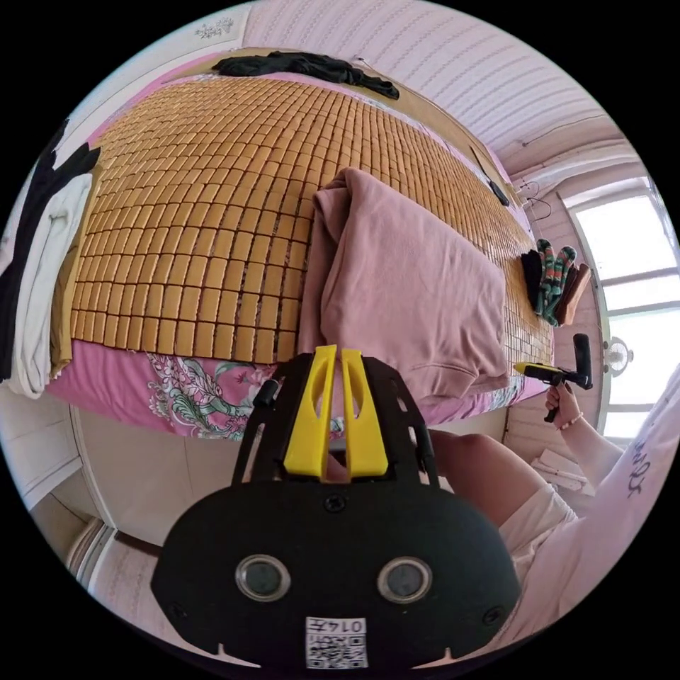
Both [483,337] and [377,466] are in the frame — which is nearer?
[377,466]

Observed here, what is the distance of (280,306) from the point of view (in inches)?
8.03

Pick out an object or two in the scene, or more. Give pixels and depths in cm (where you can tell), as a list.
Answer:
- pink long sleeve [410, 290]: 22.5 cm
- black garment [304, 65]
- floral pink sheet [190, 398]: 16.6 cm
- woven bamboo mat [183, 205]

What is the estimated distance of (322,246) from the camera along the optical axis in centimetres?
21.4

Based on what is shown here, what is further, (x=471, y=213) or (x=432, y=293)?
(x=471, y=213)

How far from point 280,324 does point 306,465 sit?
16.5cm

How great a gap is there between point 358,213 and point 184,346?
23.2 cm

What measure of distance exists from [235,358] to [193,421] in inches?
3.54

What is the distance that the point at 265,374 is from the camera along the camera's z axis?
198 mm

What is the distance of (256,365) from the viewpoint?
0.20m

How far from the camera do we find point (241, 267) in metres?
0.19

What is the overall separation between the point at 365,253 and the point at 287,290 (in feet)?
0.30

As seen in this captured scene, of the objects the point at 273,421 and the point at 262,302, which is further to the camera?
the point at 262,302

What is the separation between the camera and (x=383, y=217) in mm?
203

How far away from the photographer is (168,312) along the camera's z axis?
0.509 ft

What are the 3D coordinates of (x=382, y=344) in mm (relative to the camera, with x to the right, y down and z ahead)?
(43, -3, 216)

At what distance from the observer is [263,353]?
7.67 inches

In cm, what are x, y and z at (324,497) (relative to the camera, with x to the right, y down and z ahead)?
(-0.5, 4.3, 4.7)
